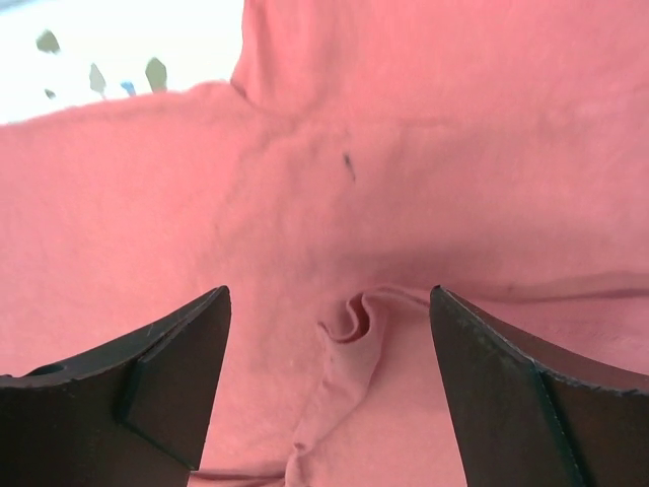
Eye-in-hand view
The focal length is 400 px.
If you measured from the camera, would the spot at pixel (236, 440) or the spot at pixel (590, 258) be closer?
The spot at pixel (590, 258).
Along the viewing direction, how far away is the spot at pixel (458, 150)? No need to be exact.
0.18 metres.
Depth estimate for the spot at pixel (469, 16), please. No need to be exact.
0.17 metres.
